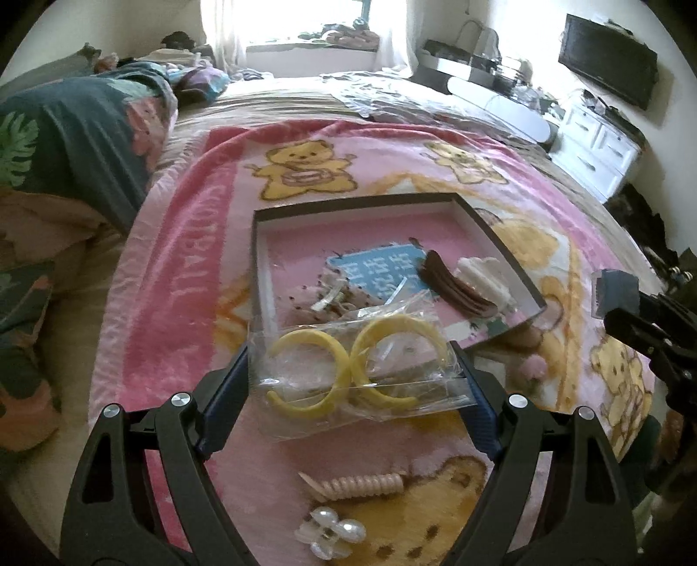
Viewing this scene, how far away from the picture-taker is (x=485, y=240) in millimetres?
338

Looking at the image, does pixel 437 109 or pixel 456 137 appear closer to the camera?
pixel 456 137

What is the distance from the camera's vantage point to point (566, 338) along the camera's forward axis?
263 mm

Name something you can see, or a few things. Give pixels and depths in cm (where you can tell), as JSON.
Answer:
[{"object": "shallow dark-rimmed box", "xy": [348, 203], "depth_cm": 34.6}, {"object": "blue card", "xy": [378, 272], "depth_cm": 30.3}, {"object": "white clip", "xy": [483, 274], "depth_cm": 28.3}, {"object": "ribbed pink clip", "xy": [361, 483], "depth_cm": 15.1}, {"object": "brown hair clip", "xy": [453, 289], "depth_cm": 28.9}, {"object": "pearl clip", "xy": [331, 533]}]

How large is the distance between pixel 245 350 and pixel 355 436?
0.14 m

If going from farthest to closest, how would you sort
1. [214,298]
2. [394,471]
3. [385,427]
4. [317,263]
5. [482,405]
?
[317,263]
[214,298]
[385,427]
[394,471]
[482,405]

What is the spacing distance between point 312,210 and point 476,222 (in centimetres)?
23.1

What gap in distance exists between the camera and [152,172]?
0.33 m

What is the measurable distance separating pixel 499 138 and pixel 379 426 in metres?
0.99

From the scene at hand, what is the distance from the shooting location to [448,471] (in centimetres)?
16.8

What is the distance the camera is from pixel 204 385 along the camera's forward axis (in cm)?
7.7

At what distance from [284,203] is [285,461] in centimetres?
33.4

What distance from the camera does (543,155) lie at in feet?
2.62

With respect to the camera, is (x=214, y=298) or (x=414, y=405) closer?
(x=414, y=405)

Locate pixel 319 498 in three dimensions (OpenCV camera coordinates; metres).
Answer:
(-0.021, 0.159, 0.145)

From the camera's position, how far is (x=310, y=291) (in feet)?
0.82

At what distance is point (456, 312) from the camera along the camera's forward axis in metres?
0.28

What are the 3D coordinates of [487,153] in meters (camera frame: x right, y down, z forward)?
(0.397, -0.354, 0.631)
